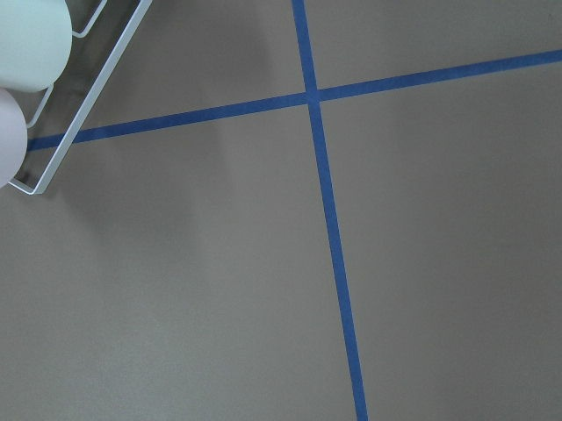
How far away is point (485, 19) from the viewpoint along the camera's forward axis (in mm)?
337

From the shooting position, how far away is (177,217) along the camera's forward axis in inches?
14.04

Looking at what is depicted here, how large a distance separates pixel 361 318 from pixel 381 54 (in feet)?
0.747

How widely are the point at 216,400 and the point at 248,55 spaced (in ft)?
1.002

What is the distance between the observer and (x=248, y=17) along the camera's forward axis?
341 millimetres

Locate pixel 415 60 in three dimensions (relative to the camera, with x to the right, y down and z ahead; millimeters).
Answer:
(112, -127, 341)

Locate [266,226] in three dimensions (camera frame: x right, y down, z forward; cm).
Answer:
(-1.3, 1.2, 35.6)

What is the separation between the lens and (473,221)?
35.2 centimetres

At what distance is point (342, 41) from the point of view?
34.1 centimetres

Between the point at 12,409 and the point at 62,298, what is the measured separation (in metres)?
0.118

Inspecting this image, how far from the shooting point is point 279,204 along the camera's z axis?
13.94 inches

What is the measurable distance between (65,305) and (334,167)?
0.268m

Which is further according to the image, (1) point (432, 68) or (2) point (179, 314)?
(2) point (179, 314)

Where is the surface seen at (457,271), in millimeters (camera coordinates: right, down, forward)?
(153, 51, 356)

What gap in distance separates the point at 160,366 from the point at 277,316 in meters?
0.116

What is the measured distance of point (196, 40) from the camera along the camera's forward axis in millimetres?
343

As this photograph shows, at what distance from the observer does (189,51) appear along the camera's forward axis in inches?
13.54

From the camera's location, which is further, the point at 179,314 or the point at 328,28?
the point at 179,314

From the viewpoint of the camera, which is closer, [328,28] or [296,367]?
[328,28]

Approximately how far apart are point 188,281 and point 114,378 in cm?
11.4

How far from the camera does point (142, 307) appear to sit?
1.195ft
